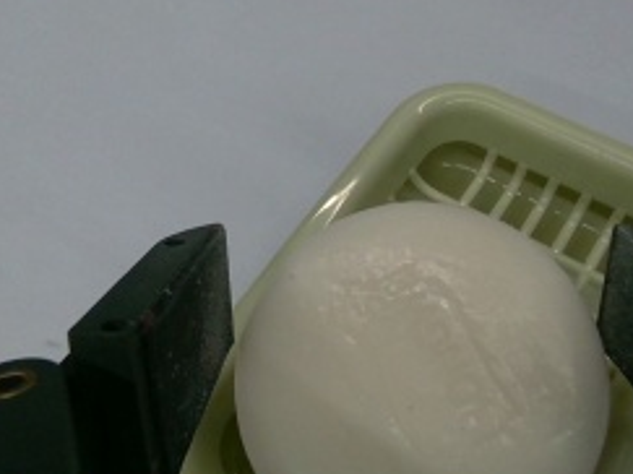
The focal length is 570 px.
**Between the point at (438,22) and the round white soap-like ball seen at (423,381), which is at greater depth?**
the point at (438,22)

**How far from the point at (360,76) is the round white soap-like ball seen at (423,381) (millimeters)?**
approximately 131 millimetres

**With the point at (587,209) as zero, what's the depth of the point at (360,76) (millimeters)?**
approximately 59 millimetres

